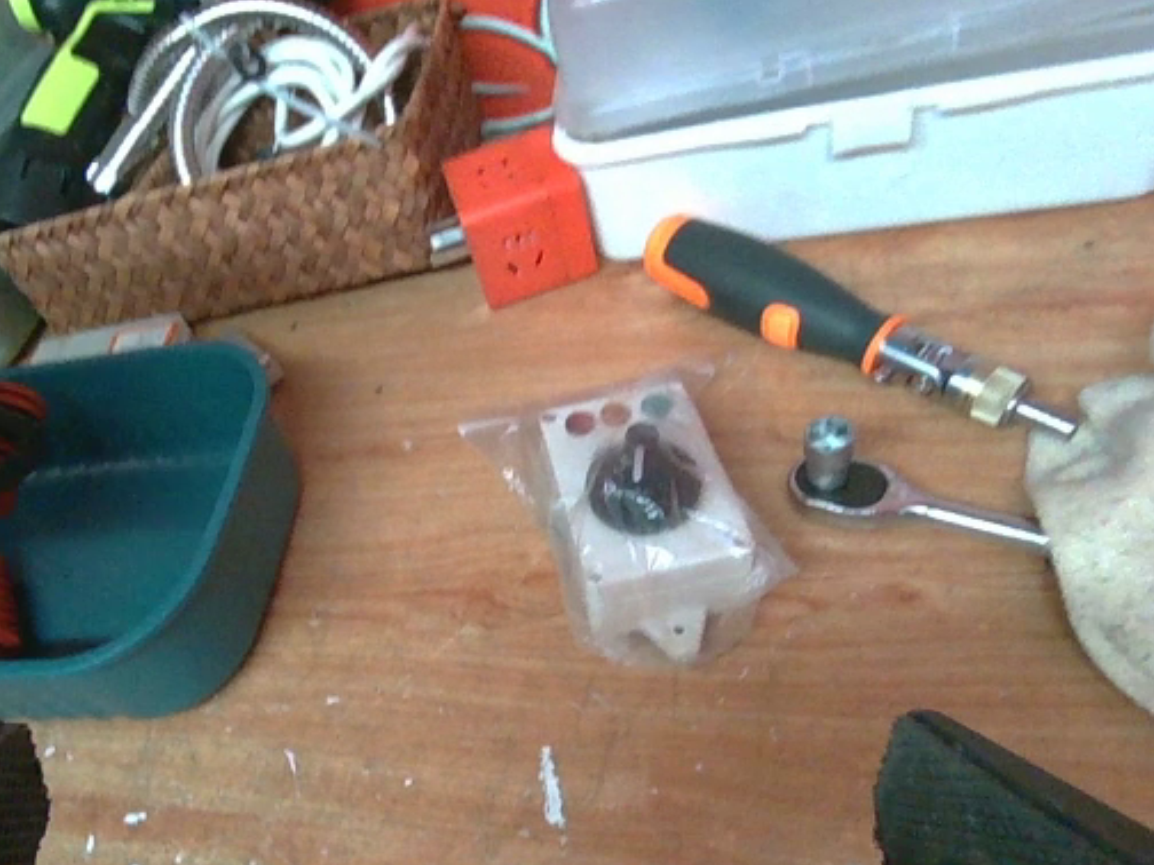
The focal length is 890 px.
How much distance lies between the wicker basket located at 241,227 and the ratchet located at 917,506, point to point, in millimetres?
~343 millimetres
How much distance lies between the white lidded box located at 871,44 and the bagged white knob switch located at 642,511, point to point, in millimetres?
~219 millimetres
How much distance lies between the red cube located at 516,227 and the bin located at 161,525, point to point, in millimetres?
~219 millimetres
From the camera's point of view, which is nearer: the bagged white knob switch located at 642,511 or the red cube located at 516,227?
the bagged white knob switch
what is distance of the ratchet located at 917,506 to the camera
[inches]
~12.0 inches
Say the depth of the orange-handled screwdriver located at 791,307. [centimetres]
~36.3 centimetres
